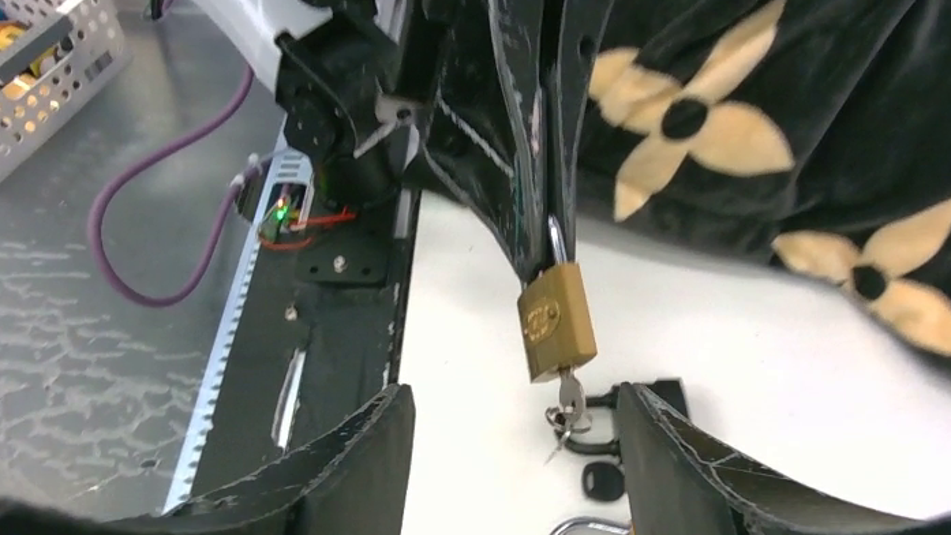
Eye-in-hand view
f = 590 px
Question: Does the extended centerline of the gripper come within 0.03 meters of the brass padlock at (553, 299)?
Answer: yes

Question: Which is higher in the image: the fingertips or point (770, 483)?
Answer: the fingertips

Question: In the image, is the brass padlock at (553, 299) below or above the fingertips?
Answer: above

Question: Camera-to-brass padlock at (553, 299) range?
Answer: 0.191 meters

